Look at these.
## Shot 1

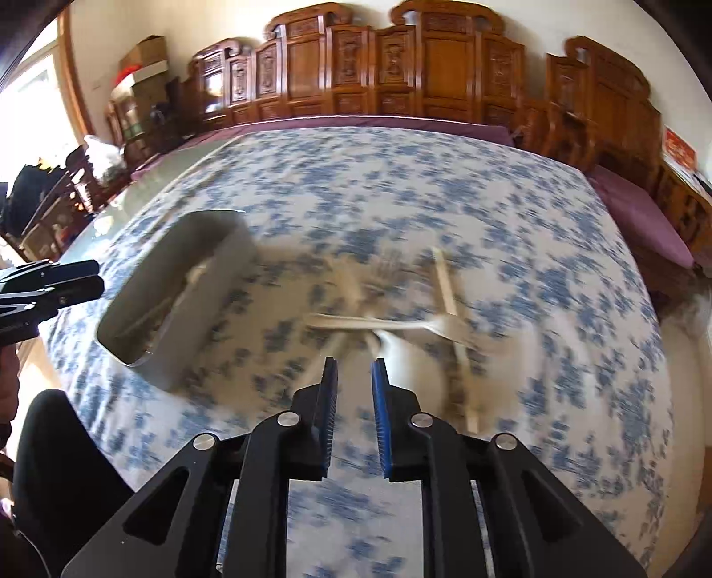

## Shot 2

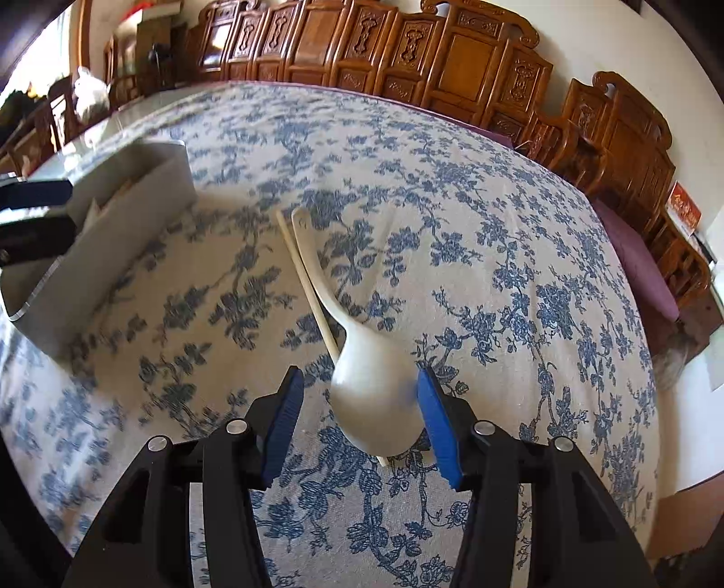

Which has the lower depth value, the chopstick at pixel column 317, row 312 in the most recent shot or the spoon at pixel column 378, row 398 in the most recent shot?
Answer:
The spoon
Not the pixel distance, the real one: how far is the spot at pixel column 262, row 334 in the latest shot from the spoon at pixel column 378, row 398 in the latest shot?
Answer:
7.7 cm
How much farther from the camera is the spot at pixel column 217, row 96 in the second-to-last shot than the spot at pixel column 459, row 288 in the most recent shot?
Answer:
103.9 cm
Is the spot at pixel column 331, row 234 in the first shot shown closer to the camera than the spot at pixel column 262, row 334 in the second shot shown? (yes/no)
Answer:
No
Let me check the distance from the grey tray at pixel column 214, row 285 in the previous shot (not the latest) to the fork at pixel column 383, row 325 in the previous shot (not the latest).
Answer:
16.6 cm
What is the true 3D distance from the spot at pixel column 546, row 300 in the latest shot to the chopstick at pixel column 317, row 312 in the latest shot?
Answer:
19.6 cm
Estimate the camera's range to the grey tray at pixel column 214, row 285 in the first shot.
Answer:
24.4 cm
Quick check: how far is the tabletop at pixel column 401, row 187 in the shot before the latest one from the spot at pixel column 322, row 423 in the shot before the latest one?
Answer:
37.6 cm
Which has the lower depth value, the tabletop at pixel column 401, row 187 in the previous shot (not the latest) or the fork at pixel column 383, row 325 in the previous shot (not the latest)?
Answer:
The fork
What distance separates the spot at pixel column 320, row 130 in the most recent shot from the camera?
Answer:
33.9 cm
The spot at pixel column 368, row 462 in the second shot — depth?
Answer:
12.2 cm
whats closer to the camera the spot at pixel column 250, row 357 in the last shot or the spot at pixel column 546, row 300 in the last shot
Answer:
The spot at pixel column 250, row 357 in the last shot
